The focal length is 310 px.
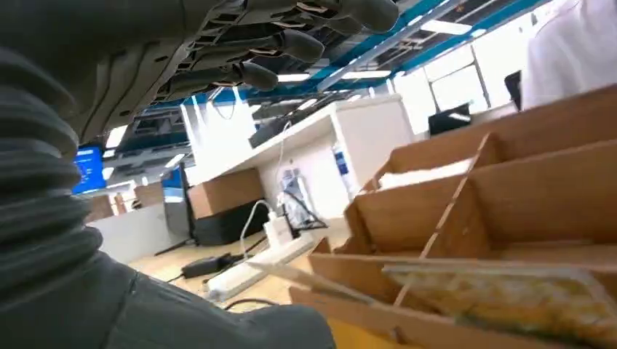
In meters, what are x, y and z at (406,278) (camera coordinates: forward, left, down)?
(0.102, -0.029, 0.032)

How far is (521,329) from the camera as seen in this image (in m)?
0.105

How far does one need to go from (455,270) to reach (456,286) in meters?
0.011

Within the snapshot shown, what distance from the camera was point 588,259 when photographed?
0.154 m

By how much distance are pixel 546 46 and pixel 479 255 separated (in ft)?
2.305

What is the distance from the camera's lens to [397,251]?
26.3 cm

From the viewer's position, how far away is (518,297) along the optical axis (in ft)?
0.272

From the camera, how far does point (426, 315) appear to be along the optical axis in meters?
0.133

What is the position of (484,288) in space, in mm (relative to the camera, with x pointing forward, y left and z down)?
(86, -46, 30)

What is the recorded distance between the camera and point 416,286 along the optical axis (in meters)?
0.104

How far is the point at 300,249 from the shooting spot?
0.594 metres

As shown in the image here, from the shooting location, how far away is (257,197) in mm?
1278

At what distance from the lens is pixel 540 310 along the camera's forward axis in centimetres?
8.5

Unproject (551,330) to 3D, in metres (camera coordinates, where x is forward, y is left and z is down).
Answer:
(0.094, -0.072, 0.046)
